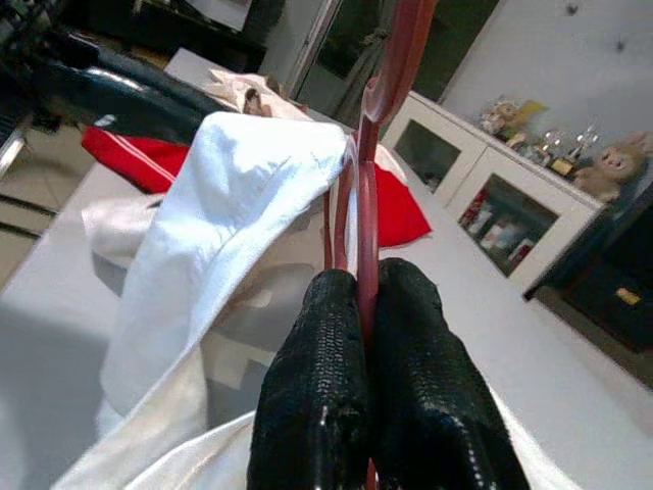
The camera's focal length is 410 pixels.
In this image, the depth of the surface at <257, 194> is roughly 0.152 metres.
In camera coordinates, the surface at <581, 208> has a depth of 1.094 metres.
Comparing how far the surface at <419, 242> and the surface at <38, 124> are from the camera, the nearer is the surface at <38, 124>.
